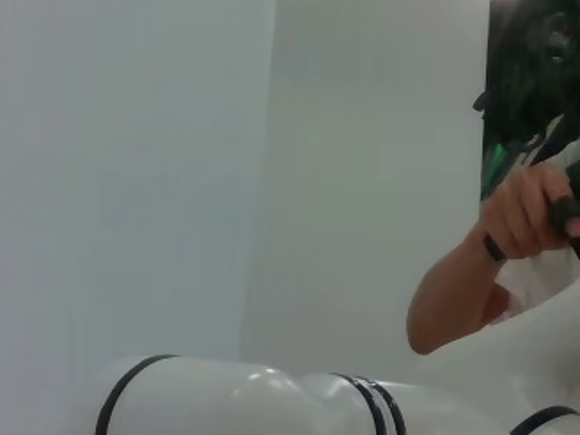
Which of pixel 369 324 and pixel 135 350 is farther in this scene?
pixel 369 324

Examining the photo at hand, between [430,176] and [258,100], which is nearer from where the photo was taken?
[258,100]

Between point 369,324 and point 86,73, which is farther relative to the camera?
point 369,324

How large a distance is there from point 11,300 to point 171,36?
0.924 ft

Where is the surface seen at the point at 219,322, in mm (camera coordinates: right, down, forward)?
(-58, 86, 882)

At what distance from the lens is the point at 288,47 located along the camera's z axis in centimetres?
211.4

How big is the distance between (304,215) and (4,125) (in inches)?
43.69

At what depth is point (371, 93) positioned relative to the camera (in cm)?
210.2

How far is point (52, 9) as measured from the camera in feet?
3.162

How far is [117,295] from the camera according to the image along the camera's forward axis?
877mm

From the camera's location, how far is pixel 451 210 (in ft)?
6.678

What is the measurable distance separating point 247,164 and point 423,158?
116.2 centimetres

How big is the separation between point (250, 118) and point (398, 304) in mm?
1053

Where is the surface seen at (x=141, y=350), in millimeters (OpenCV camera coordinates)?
(-120, 107, 864)

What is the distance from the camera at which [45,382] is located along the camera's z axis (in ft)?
2.772

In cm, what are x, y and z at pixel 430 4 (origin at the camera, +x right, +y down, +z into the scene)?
(28.3, -43.1, 219.4)

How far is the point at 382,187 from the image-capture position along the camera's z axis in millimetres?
2032

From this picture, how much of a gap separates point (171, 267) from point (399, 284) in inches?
44.04

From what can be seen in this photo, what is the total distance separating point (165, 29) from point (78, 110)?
114 millimetres

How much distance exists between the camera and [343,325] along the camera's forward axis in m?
1.929

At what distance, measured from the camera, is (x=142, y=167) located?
922 mm
